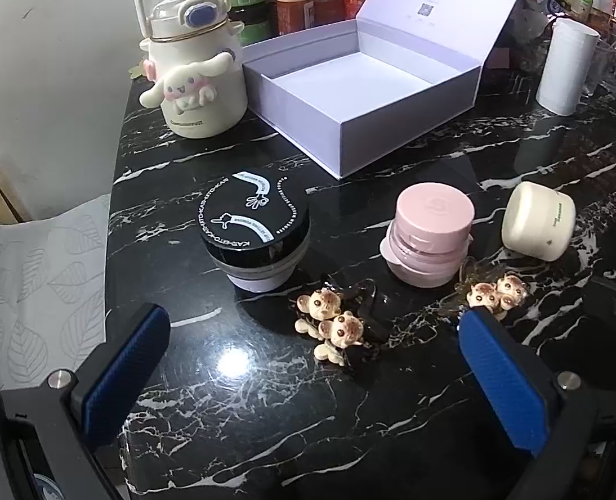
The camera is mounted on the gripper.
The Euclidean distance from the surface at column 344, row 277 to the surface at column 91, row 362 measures 18.6 centimetres.
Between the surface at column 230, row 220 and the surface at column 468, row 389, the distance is 17.6 centimetres.
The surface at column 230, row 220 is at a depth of 19.0 centimetres.
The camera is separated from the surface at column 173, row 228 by 27.9 centimetres.
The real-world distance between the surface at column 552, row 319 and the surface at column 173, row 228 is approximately 30.9 centimetres.
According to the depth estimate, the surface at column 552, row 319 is 20.3 centimetres from the camera.
